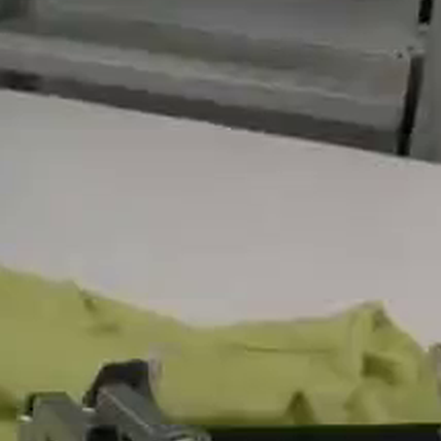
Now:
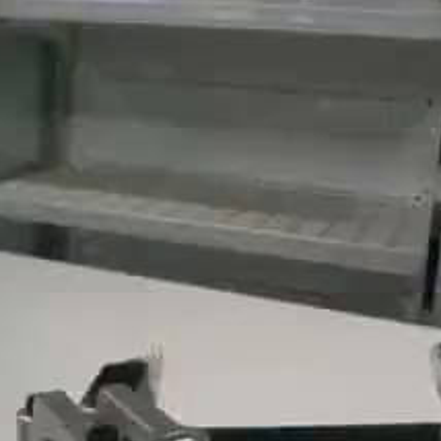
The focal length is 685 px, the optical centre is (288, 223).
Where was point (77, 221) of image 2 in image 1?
[46, 69]
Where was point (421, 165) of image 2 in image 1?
[402, 21]
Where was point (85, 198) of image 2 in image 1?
[50, 47]
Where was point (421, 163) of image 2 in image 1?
[402, 19]
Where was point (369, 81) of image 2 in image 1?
out of view
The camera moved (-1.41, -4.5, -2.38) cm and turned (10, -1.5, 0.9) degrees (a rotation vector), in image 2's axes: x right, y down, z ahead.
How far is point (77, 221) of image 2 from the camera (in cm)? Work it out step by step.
In image 1: (46, 69)
Lens distortion: small
Without the rotation = (46, 69) rotated by (-10, 1.5, -0.9) degrees = (70, 195)
Parallax in y = 195 - 221 = -26 px
Pixels from centre = 195 - 223 = -28 px
Depth = (focal length · move down - pixels from centre · move ahead) / parallax = (685 · (-4.5) - (-28) · (-2.38)) / (-26) = (-3082.5 - 66.64) / (-26) = -3149.14 / (-26) = 121.1 cm
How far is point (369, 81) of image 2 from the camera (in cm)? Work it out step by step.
In image 1: out of view, so can't triangulate
Depth by eye ≈ 139.8 cm
